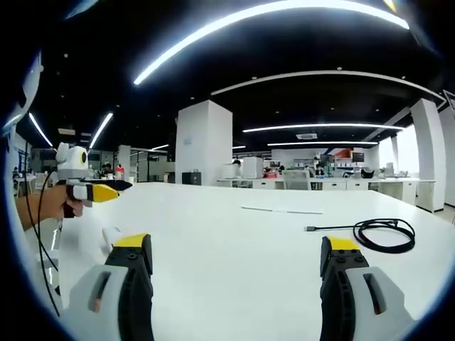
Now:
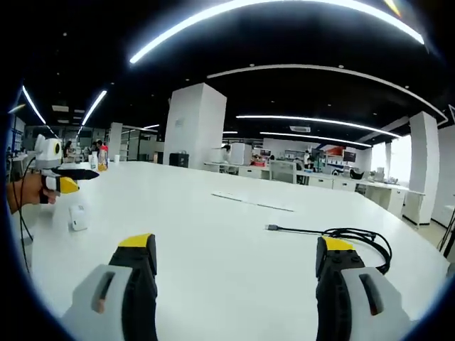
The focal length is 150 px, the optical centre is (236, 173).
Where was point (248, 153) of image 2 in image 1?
[260, 165]
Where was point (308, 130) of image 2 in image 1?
[315, 136]
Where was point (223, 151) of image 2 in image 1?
[235, 166]
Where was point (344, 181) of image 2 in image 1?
[356, 182]
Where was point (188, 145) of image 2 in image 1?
[198, 164]
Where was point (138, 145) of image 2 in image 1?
[148, 166]
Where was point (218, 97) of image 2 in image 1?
[224, 113]
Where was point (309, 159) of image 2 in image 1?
[319, 165]
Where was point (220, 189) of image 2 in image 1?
[246, 201]
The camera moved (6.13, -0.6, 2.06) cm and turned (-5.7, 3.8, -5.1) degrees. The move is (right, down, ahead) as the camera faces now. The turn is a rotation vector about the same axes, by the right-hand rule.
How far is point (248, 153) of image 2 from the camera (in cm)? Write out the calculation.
Same point in image 1: (260, 165)
Lens distortion: small
Without the rotation = (260, 165) rotated by (5.7, -3.8, 5.1) degrees = (251, 152)
Parallax in x = 251 - 248 = 3 px, too small to triangulate
Depth by eye ~ 282.3 cm
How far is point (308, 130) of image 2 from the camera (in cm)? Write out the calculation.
Same point in image 1: (315, 136)
Lens distortion: too large to triangulate
Depth by eye ~ 497.1 cm
